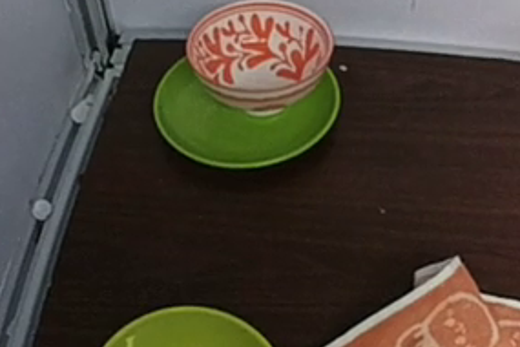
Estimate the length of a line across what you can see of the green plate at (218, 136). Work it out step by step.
Real size ≈ 14.6 cm
Edges: (153, 109), (333, 123)
Size in pixels = √((333 − 153)² + (123 − 109)²) = 181 px
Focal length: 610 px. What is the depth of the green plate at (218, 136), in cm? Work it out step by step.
Distance from the camera = focal length × real size ÷ size in pixels = 610 × 14.6 ÷ 181 = 49.2 cm
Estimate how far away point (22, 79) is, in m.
0.457
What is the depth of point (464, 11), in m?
0.563
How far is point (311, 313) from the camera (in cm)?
39.8
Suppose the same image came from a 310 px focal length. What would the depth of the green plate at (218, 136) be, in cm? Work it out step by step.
Distance from the camera = focal length × real size ÷ size in pixels = 310 × 14.6 ÷ 181 = 25.0 cm
